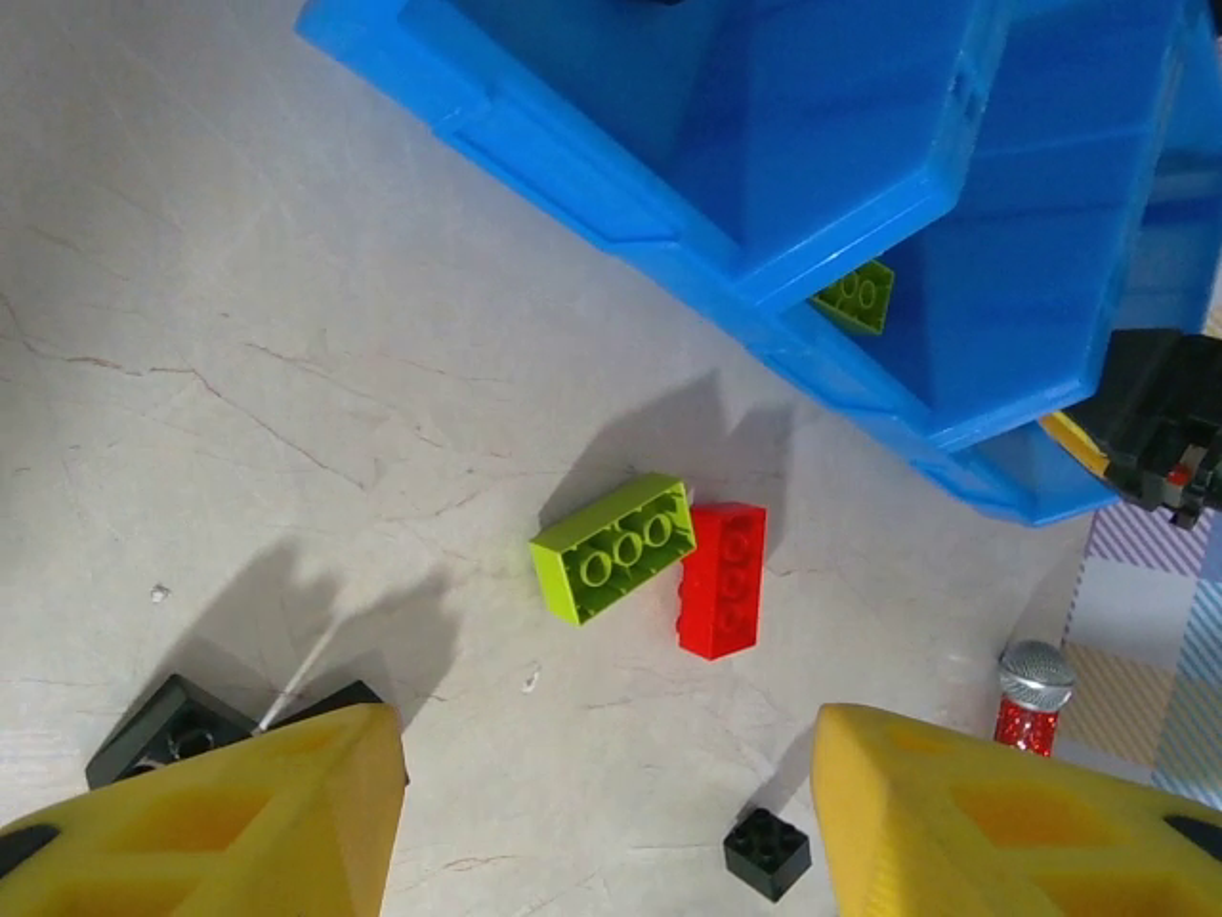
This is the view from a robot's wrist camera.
- Considering the location of the loose red brick at pixel column 722, row 579, what displacement along the camera's left/right, up/down and forward/back would the green brick at pixel column 611, row 547 need to reach it? Give it in centimetres.
- right: 4.8 cm / down: 1.9 cm / forward: 4.2 cm
- Is the green brick at pixel column 611, row 547 too wide for gripper fingers that max out at 8 cm? Yes or no?
- no
- Is the black cube at pixel column 764, row 853 less wide than 8 cm? Yes or no?
- yes
- In the photo, compared with the black cube at pixel column 764, row 853, is the loose red brick at pixel column 722, row 579 down or up?
- up
